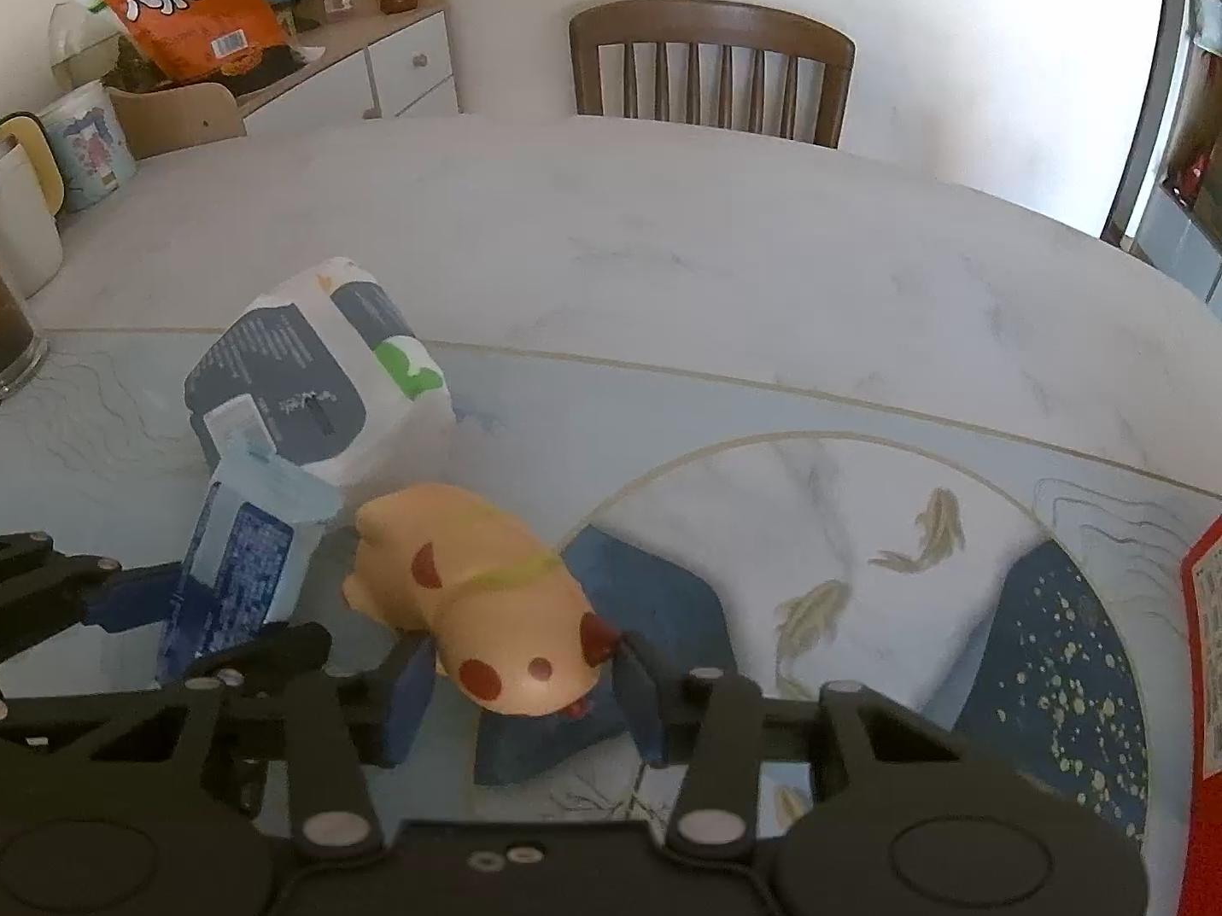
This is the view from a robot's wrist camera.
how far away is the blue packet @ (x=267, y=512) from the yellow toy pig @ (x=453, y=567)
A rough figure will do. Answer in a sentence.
The segment joining the yellow toy pig @ (x=453, y=567) and the blue packet @ (x=267, y=512) has a length of 7 centimeters.
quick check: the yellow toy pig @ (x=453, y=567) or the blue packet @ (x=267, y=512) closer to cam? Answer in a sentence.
Of the yellow toy pig @ (x=453, y=567) and the blue packet @ (x=267, y=512), the shallower in depth is the yellow toy pig.
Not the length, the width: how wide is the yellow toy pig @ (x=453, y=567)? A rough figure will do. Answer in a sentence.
For the yellow toy pig @ (x=453, y=567), the width is 3 centimeters.
